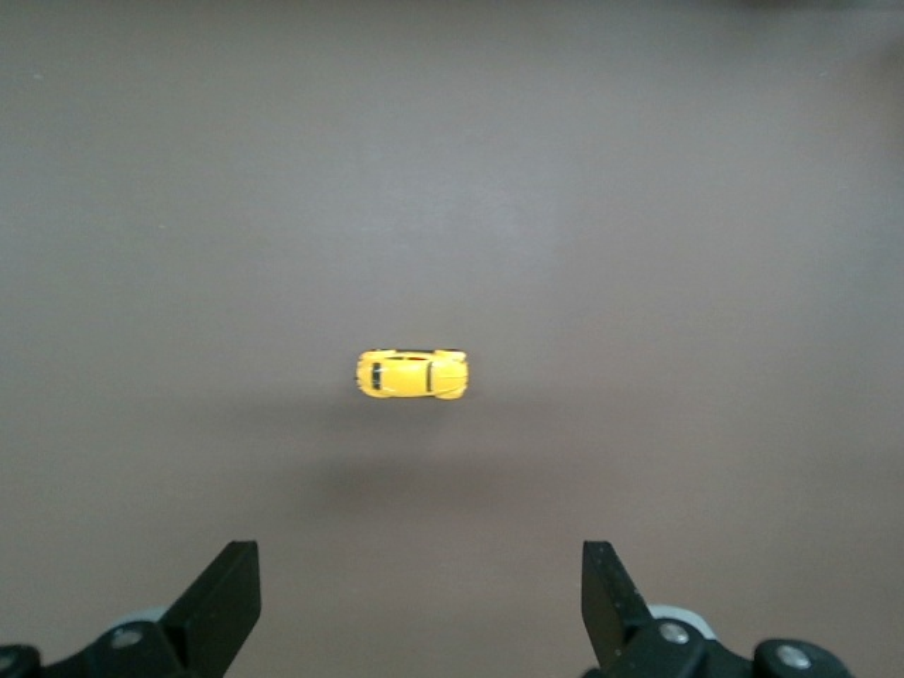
lateral correction for the car at 411,376 = left by 32 mm
TCP to the car at 411,376 along tool axis = 354 mm
wrist cam up-down from the gripper's centerline to the car at 411,376 = up by 2 mm
